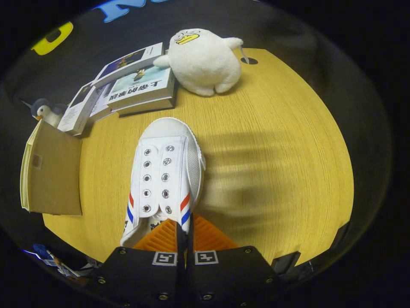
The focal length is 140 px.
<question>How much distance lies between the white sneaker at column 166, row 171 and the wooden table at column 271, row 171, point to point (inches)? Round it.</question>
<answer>7 inches.</answer>
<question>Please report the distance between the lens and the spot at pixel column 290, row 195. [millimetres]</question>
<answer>204 millimetres.</answer>
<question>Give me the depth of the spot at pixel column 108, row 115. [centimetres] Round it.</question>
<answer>33 centimetres.</answer>
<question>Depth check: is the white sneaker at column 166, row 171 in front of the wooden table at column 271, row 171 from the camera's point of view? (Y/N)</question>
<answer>Y.</answer>
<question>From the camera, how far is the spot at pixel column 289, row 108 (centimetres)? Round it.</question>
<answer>27 centimetres.</answer>
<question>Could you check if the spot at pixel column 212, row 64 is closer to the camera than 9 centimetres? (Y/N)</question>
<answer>N.</answer>
